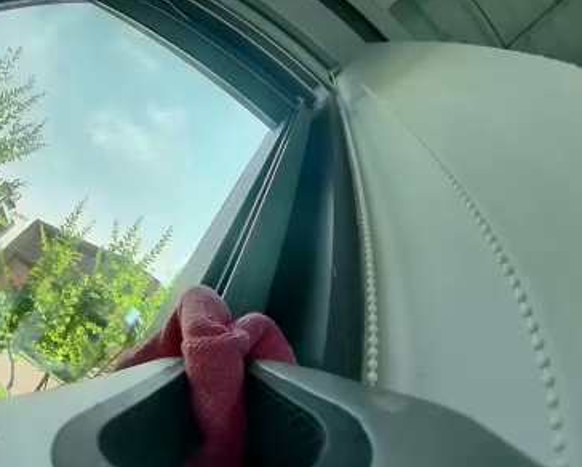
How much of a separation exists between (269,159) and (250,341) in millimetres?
273

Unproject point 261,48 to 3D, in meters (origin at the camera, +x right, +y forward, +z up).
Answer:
(-0.042, 0.464, 0.407)

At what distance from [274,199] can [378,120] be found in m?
0.22

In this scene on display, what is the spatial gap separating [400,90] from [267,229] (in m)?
0.31

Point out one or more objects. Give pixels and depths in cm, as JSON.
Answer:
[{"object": "crumpled red cloth", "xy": [213, 335], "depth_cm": 8.9}]

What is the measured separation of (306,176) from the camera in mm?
274

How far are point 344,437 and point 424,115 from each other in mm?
286

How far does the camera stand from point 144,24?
1.324 feet

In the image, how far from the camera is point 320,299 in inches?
5.78

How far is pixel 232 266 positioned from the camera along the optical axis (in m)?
0.17

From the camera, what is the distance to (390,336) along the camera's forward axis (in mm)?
129

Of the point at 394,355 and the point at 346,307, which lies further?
the point at 346,307

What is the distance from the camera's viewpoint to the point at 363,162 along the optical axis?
28.9 cm

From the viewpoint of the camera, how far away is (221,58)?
455mm

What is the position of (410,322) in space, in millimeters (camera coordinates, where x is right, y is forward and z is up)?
(65, 126, -46)

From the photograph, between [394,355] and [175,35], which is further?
[175,35]

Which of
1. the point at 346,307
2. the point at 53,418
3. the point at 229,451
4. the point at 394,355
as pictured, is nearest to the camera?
the point at 53,418

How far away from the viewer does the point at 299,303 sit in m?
0.15
